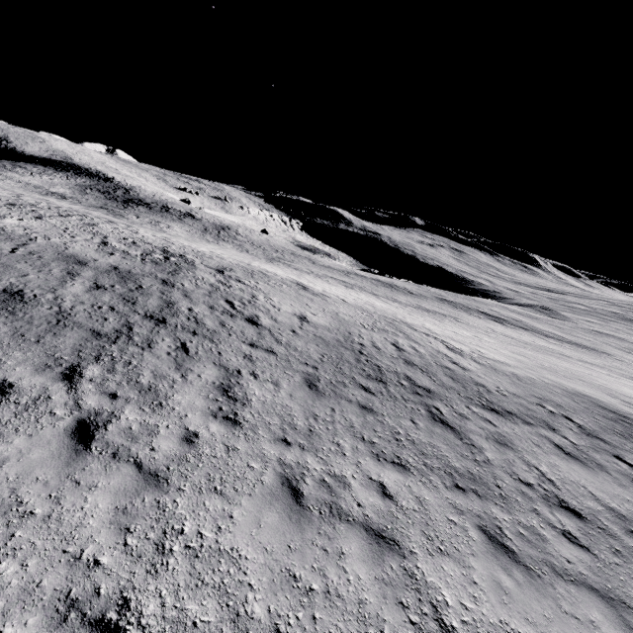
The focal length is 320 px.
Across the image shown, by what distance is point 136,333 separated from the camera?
402 inches

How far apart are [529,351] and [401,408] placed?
23.2 m

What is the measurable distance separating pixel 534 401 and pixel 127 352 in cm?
1537

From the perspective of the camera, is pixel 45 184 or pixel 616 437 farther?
pixel 45 184

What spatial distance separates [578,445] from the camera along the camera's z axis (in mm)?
10492

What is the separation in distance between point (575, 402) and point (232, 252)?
126 ft

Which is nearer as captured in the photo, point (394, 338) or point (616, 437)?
point (616, 437)

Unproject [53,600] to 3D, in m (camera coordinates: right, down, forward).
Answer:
(-3.04, 3.30, 3.67)

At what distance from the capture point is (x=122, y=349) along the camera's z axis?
30.0ft

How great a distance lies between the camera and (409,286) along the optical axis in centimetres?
6094

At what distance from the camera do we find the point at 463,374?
1419 centimetres

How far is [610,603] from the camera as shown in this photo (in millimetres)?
5414

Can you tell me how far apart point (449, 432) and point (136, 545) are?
26.5 ft

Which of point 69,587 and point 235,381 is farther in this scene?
point 235,381

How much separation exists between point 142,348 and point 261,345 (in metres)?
3.87

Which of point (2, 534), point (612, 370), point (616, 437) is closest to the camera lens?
point (2, 534)

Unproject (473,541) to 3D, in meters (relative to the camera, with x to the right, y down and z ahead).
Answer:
(2.94, 4.22, 5.93)

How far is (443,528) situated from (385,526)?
48.5 inches

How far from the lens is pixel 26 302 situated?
1029cm

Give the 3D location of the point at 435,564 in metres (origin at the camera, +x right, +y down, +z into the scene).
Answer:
(2.00, 4.15, 5.30)

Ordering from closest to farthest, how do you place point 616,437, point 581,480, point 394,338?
1. point 581,480
2. point 616,437
3. point 394,338

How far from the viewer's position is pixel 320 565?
482 cm

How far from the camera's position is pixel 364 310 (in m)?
22.3
